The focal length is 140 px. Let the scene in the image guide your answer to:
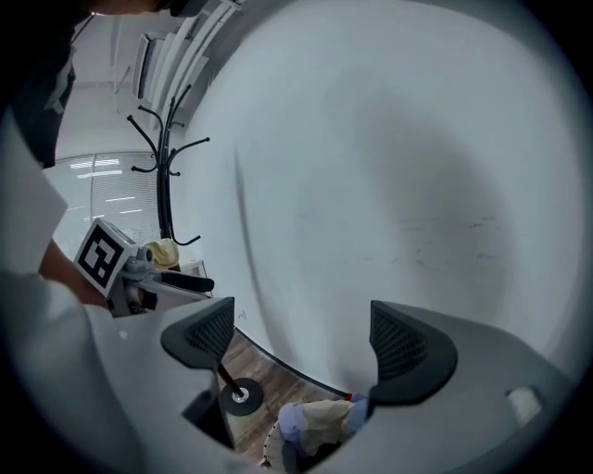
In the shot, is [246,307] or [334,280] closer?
[334,280]

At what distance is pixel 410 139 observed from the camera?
0.852ft

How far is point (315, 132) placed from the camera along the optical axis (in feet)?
1.349

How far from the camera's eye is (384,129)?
29.0 centimetres

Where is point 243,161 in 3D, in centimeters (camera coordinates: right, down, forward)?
(-29.4, -37.9, 66.8)

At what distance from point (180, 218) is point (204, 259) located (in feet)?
2.771

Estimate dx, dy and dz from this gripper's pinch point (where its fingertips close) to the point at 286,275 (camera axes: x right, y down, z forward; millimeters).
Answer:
(-45, 134, 491)

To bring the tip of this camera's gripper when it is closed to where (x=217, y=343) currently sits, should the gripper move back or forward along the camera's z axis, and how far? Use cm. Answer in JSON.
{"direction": "back", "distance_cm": 4.8}

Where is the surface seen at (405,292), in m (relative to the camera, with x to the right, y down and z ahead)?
(0.304, 0.169, 0.325)

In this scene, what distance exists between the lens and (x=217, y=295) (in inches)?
51.73

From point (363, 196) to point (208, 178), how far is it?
3.780ft

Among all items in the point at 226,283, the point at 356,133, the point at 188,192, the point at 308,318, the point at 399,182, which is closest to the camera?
the point at 399,182

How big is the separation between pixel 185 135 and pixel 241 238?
215.7 cm

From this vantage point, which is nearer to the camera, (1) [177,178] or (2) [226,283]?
(2) [226,283]

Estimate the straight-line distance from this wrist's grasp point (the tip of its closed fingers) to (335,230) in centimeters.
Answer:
35.2

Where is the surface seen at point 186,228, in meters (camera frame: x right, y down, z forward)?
(-1.593, -0.066, 1.684)

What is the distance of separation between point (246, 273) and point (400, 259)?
2.574 feet

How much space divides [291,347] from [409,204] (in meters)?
0.905

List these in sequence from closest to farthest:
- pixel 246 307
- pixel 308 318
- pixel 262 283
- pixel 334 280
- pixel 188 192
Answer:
pixel 334 280 < pixel 308 318 < pixel 262 283 < pixel 246 307 < pixel 188 192

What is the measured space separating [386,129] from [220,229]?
1.081 m

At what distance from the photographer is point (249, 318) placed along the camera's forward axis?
0.928m

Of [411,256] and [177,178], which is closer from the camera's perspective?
[411,256]

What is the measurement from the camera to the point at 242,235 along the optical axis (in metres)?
0.768

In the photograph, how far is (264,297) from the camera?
0.741 m

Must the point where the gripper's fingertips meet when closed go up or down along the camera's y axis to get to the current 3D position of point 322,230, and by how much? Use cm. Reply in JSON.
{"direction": "up", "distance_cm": 6.2}

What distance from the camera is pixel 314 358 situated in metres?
0.588

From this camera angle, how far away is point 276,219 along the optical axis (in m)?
0.579
